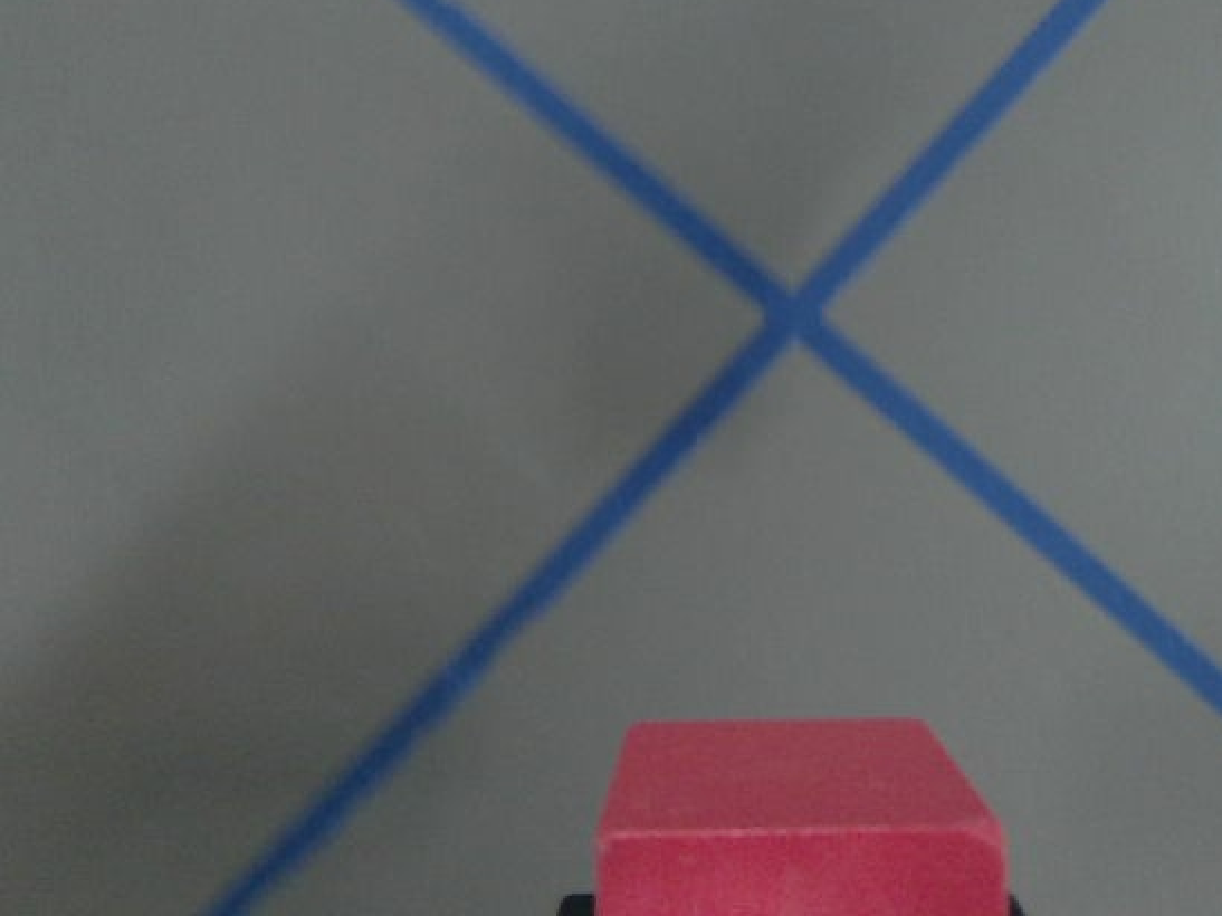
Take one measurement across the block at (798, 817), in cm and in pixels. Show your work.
Physical size ~ 4.9 cm
Opposite edges: (602, 817), (995, 817)
Size in pixels = 995 - 602 = 393 px
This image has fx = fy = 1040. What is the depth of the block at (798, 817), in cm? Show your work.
Distance from the camera = focal length * physical size / size in pixels = 1040 * 4.9 / 393 = 13.0 cm
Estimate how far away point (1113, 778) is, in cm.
28.7
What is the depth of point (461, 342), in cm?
27.9
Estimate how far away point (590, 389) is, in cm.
28.0
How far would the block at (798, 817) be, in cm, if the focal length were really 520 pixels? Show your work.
Distance from the camera = focal length * physical size / size in pixels = 520 * 4.9 / 393 = 6.5 cm
